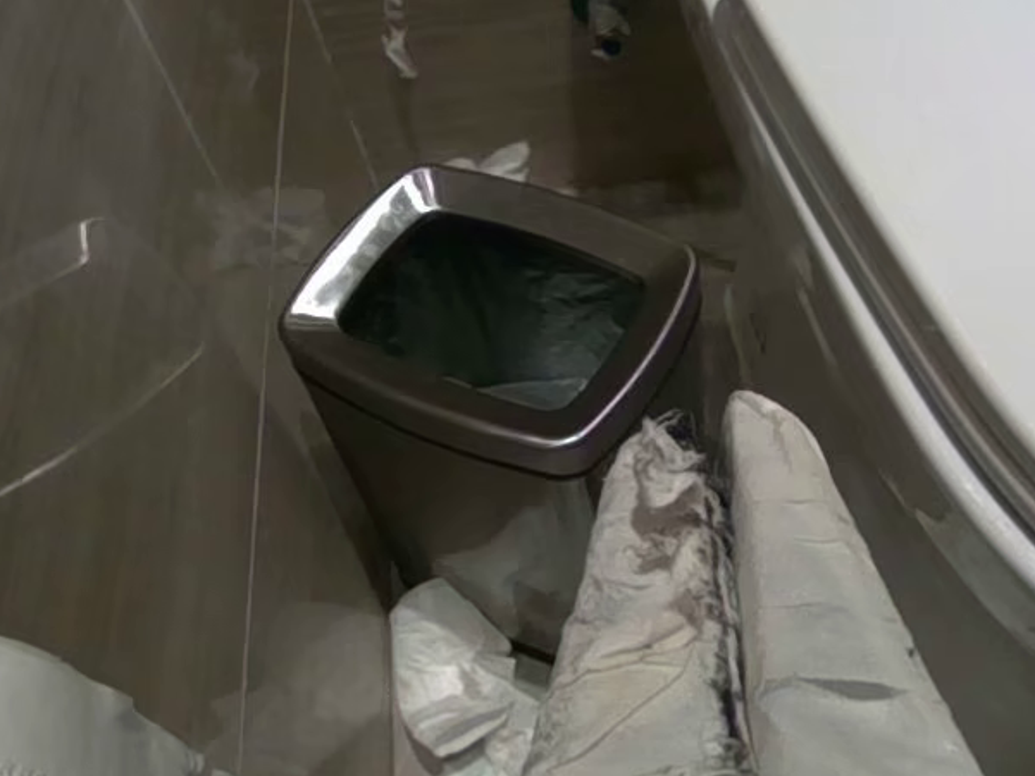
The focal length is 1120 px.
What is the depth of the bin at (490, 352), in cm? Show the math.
Actual size ≈ 25.2 cm
Edge pixels: (385, 540), (576, 201)
Size in pixels = √((576 − 385)² + (540 − 201)²) = 389 px
Depth = focal length × actual size ÷ size in pixels = 1120 × 25.2 ÷ 389 = 72.6 cm
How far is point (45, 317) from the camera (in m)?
0.379
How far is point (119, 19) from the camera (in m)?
0.490
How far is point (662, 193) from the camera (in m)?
1.083
